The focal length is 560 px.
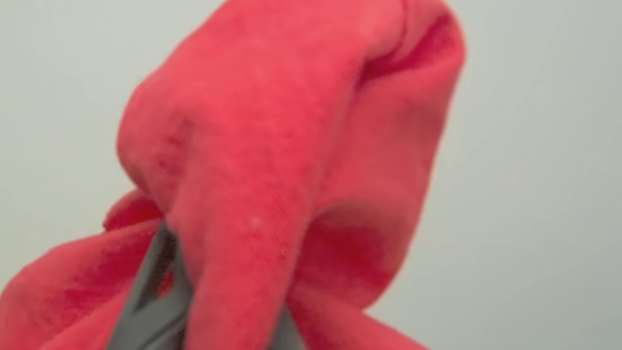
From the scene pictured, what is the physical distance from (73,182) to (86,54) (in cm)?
16.8

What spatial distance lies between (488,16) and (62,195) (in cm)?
53.9

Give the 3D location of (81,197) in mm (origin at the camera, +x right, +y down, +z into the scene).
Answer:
(-301, 29, 697)

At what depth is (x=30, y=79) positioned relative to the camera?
0.659m

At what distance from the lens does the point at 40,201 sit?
0.709m

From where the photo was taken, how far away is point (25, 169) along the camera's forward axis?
27.43 inches

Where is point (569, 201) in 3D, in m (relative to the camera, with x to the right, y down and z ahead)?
(0.258, 0.029, 0.621)

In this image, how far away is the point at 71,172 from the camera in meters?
0.688

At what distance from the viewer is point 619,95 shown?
0.585 meters

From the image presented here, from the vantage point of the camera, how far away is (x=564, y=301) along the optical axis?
2.141ft

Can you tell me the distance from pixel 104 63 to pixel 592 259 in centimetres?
57.8

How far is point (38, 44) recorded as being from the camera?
2.116ft

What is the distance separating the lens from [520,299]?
658 millimetres

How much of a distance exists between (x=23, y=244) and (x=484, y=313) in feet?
1.976

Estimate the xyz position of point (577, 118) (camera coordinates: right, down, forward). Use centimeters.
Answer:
(25.4, -5.4, 59.6)

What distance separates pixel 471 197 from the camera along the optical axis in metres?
0.632
